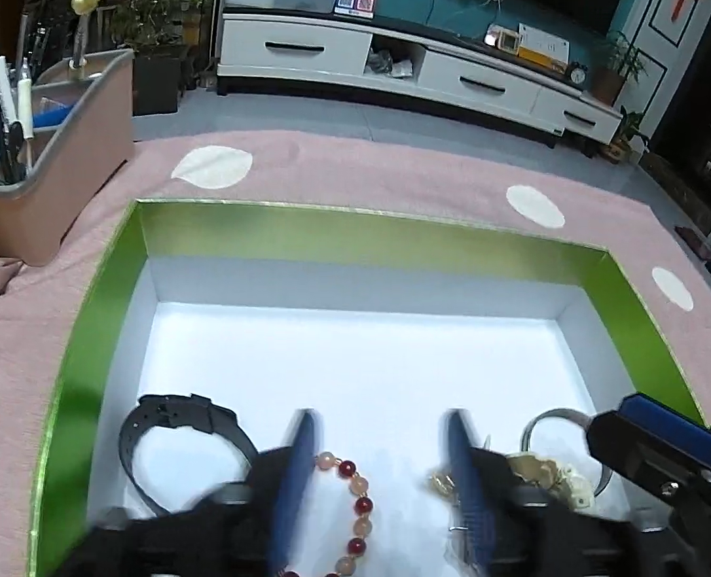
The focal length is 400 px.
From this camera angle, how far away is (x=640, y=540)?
0.174 feet

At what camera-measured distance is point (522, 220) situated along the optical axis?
359mm

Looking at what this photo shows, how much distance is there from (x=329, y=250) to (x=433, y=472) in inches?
4.75

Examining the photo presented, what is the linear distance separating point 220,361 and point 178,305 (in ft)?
0.149

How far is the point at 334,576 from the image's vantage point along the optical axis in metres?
0.133

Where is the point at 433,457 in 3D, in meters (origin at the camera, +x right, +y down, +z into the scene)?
(0.038, 0.083, 0.183)

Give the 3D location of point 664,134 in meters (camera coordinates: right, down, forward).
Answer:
(2.118, -1.132, 2.038)

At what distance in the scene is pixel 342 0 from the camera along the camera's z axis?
1.341m

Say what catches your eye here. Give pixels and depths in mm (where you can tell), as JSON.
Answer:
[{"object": "green box", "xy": [72, 360], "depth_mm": 109}, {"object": "bead bracelet", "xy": [343, 530]}]

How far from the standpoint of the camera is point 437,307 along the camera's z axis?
24.2 centimetres

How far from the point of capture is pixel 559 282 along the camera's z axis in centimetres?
23.7

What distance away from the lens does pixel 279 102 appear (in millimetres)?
1532

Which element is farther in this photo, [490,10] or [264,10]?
[490,10]

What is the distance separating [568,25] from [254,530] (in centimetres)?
239.8

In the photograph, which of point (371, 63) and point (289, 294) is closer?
point (289, 294)

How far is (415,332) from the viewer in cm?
23.5

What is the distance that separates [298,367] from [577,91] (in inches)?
81.64

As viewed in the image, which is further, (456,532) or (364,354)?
(364,354)
